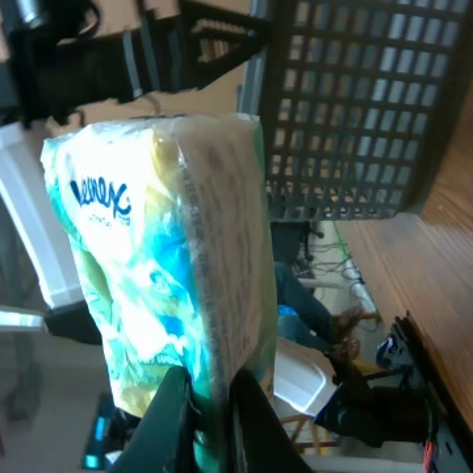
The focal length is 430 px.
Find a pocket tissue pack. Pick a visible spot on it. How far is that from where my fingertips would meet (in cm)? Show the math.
Where the fingertips would meet: at (222, 391), depth ≈ 9.5 cm
Pocket tissue pack: at (155, 181), depth ≈ 7.3 cm
Ahead = object depth - fingertip depth = 7.3 - 9.5 = -2.2 cm
Right of the fingertips ≈ -1.1 cm
Down from the fingertips ≈ -4.4 cm
Straight-line distance = √(ahead² + right² + down²) = √((-2.2)² + (-1.1)² + (-4.4)²) = 5.0 cm
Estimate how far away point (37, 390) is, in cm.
481.2
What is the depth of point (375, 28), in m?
0.488
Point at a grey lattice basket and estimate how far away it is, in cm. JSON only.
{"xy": [360, 92], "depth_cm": 52.5}
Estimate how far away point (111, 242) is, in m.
0.088
